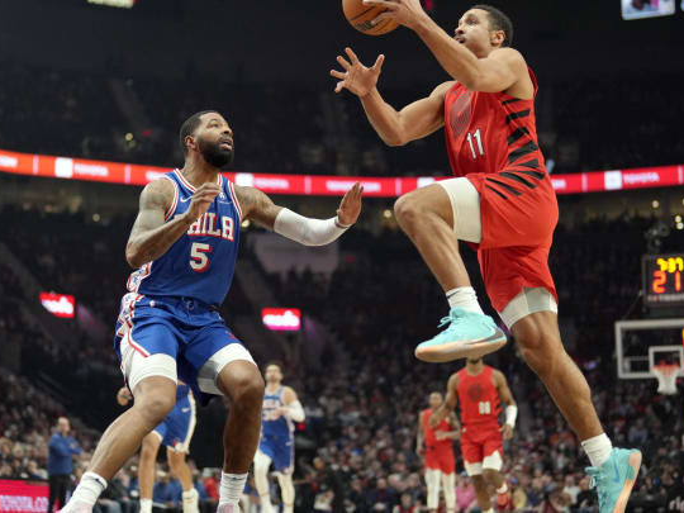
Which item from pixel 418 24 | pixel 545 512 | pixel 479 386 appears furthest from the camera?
pixel 545 512

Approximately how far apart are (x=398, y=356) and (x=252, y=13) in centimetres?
1450

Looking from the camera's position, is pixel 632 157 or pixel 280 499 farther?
pixel 632 157

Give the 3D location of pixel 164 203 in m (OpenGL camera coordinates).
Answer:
(-1.12, 0.34, -6.02)

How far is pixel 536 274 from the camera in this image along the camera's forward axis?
5.37m

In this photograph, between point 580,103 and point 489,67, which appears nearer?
point 489,67

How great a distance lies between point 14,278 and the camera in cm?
2906

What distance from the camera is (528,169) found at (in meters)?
5.23

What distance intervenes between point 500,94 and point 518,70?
209mm

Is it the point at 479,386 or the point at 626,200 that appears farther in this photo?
the point at 626,200

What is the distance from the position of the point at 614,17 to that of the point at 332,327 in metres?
14.8

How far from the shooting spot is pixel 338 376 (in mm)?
29485

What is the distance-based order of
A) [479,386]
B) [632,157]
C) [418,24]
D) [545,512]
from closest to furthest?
[418,24]
[479,386]
[545,512]
[632,157]

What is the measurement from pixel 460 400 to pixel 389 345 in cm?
1754

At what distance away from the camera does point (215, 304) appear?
6206mm

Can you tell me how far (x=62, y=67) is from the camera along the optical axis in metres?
33.2

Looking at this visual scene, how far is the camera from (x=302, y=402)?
26.6 m

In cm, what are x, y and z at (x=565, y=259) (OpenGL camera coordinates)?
(734, -8, -3127)

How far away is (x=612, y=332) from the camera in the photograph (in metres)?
27.0

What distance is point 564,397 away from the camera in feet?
17.5

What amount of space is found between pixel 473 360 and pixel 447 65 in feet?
26.4

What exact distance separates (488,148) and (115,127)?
2901 centimetres

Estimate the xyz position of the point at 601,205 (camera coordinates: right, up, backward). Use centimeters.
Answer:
(949, 186, -3490)
